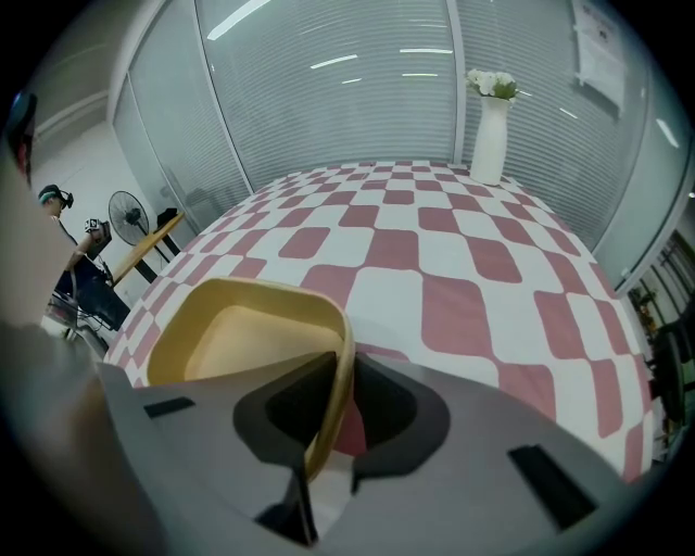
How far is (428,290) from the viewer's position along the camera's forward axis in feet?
0.516

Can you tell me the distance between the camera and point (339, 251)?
8.78 inches

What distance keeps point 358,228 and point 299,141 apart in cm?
69.1

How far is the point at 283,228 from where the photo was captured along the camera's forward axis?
0.302 meters

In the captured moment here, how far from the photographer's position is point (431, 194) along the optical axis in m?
0.317

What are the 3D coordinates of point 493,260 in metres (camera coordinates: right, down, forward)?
(0.184, -0.017, 0.169)

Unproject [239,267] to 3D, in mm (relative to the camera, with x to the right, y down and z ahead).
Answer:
(-178, -9, 236)

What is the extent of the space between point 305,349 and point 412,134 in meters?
0.757

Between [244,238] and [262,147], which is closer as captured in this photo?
[244,238]

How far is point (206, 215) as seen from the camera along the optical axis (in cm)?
116.0

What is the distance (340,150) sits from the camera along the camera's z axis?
617 mm

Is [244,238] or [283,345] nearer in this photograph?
[283,345]

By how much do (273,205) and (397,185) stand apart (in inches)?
13.53

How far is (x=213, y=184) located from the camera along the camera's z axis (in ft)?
2.905

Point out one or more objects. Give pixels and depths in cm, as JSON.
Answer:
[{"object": "container", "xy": [235, 337], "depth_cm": 14.0}, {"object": "table", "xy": [457, 292], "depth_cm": 14.9}]

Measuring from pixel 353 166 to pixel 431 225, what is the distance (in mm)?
504

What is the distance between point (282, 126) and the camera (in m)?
0.570

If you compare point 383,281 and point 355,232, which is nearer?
point 383,281
